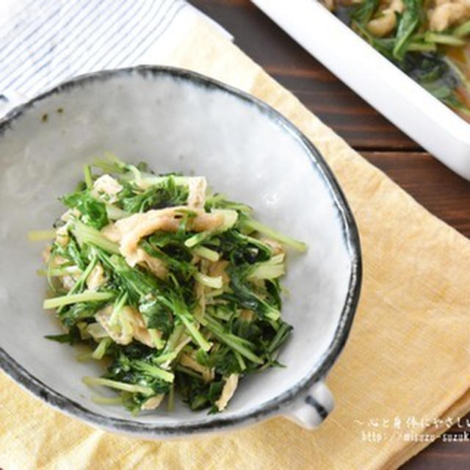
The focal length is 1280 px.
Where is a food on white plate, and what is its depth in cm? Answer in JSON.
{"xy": [166, 286], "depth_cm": 51.7}
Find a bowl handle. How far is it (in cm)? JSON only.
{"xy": [312, 407], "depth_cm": 49.0}
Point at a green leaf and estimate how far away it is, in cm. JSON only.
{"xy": [87, 208], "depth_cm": 53.1}
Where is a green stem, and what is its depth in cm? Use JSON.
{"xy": [117, 385], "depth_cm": 52.4}
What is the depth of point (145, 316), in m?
0.515
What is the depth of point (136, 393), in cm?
52.2
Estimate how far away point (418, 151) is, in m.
0.674
